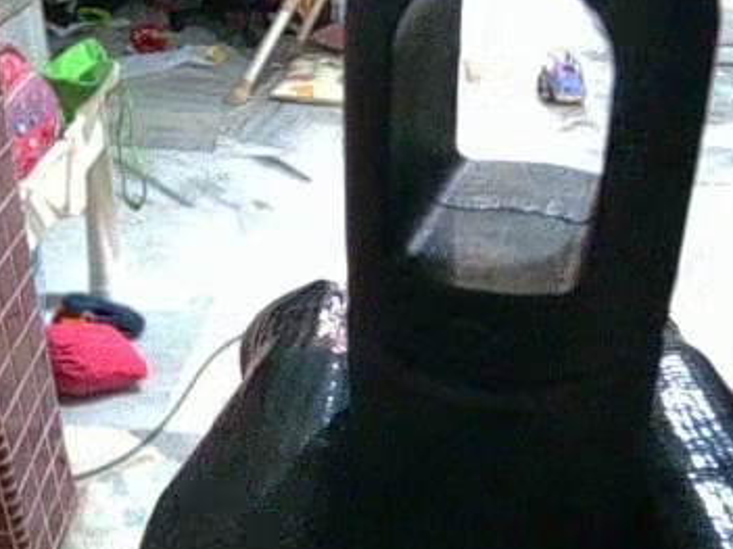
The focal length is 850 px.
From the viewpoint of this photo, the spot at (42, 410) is one hundred centimetres away.
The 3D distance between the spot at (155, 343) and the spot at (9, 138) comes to sixty-one centimetres.
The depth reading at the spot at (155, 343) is one hundred forty-three centimetres.
